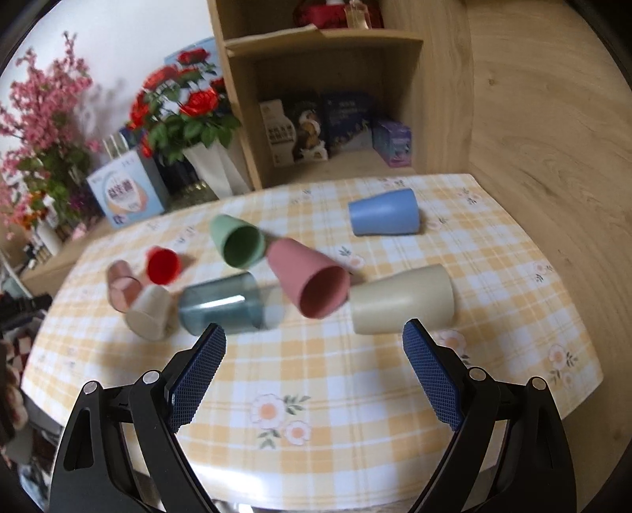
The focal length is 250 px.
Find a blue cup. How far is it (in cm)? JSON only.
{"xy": [391, 212], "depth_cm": 34.2}
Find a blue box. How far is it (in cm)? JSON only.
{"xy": [128, 188], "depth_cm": 59.2}
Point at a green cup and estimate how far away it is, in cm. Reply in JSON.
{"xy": [240, 243], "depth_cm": 38.9}
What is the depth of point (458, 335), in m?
0.238
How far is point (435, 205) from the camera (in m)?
0.428
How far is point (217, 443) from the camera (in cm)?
18.6
